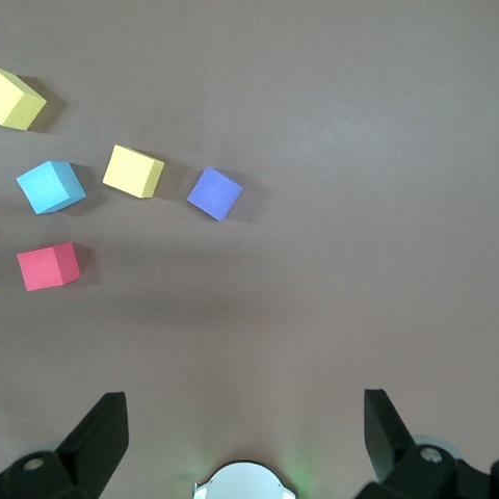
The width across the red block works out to 0.059 meters.
